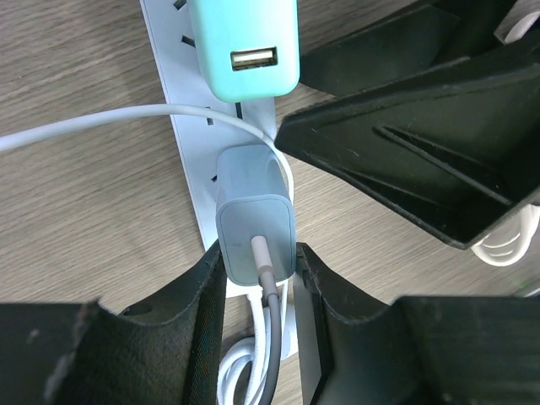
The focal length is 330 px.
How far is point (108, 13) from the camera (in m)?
0.143
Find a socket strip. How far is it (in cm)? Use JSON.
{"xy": [203, 138], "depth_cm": 14.2}
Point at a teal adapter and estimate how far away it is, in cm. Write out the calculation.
Location: (246, 38)
Endpoints: (197, 52), (298, 47)
Apparent span = sqrt((298 - 197)**2 + (52 - 47)**2) = 101 px
Physical span ~ 3.0 cm
Depth = focal length * physical span / apparent span = 330 * 3.0 / 101 = 9.8 cm
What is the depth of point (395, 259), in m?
0.270
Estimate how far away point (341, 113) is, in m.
0.107
